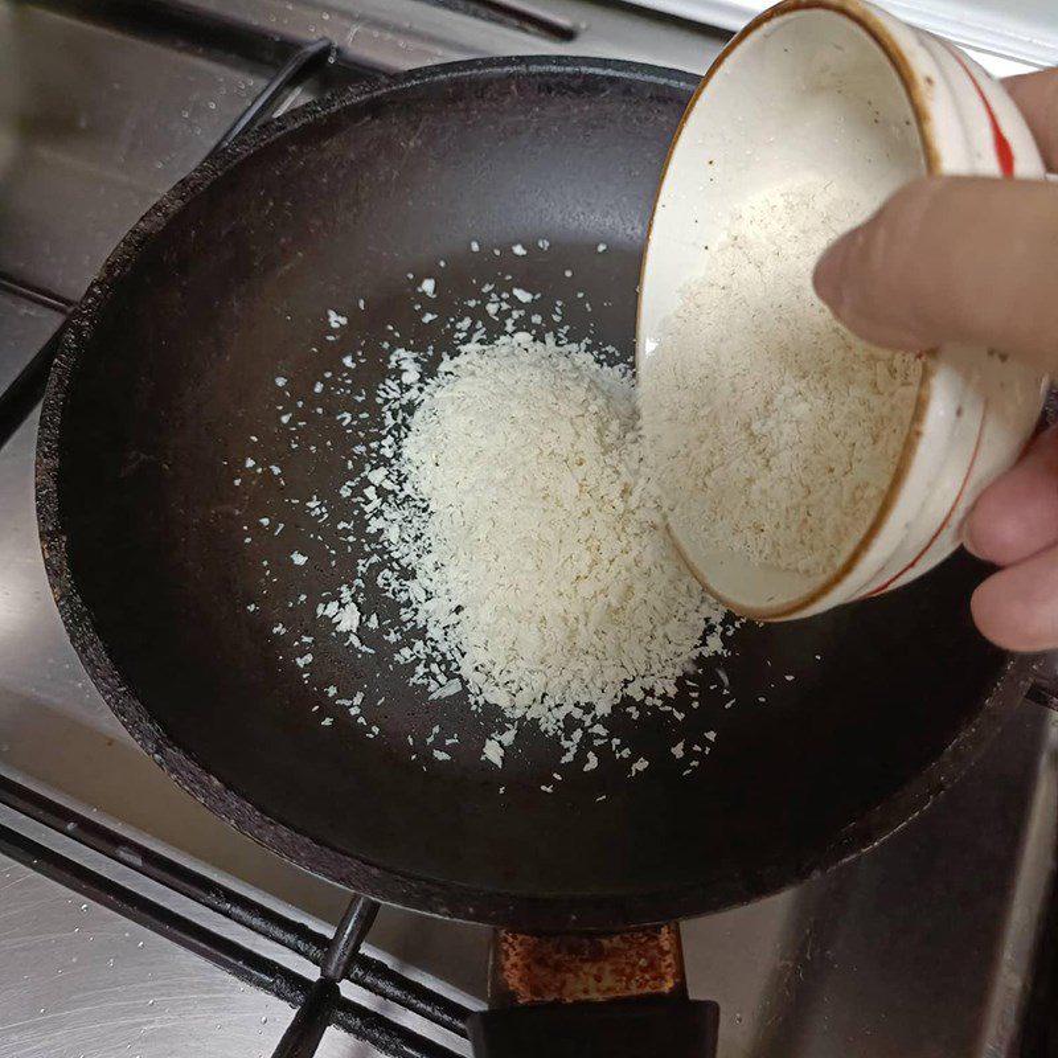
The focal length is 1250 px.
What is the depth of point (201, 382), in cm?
25.8
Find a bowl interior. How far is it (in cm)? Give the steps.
Location: (749, 156)
Edge pixels: (706, 585), (812, 8)
Size in the image = sqrt((812 - 706)**2 + (585 - 8)**2) = 587 px
Physical size ~ 10.5 cm
Distance = focal length * physical size / size in the image = 1250 * 10.5 / 587 = 22.4 cm
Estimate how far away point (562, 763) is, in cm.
23.8
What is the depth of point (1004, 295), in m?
0.15
